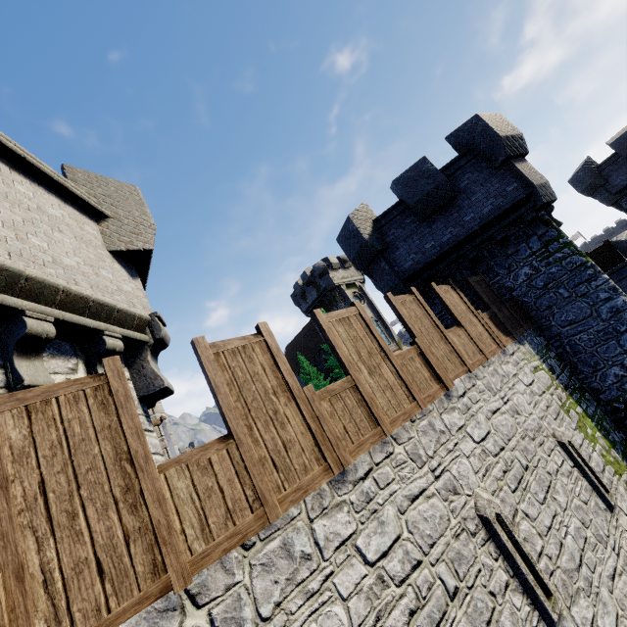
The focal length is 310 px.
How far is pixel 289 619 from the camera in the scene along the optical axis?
2.86 m

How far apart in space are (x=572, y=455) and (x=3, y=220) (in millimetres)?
10380

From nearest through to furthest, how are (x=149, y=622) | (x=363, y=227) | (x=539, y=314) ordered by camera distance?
(x=149, y=622), (x=539, y=314), (x=363, y=227)

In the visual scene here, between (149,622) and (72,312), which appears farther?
(72,312)

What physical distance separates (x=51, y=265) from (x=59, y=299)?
0.46 m

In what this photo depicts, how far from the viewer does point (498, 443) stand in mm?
5707

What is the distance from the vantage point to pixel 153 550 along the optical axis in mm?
2654

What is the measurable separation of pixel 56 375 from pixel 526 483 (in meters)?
7.39

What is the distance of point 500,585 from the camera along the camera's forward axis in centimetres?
411

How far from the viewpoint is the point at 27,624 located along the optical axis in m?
2.12

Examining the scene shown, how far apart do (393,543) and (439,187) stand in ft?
33.6

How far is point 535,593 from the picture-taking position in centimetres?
422

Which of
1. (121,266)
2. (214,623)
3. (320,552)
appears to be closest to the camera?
(214,623)

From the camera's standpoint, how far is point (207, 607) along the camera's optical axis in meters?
2.63

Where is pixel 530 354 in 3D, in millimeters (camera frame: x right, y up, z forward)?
(5867, -1099, 8477)

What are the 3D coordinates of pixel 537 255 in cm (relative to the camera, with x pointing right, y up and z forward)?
(713, 186, 998)

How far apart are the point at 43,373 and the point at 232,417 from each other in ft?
7.00

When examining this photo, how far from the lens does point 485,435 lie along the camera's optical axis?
18.6 ft

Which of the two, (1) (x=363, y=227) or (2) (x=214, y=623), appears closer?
(2) (x=214, y=623)

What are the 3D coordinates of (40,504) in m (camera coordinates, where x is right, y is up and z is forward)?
(-2.16, -1.51, 2.48)

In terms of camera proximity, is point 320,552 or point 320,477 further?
point 320,477

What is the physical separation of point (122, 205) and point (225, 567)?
249 inches

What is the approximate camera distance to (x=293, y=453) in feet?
12.2
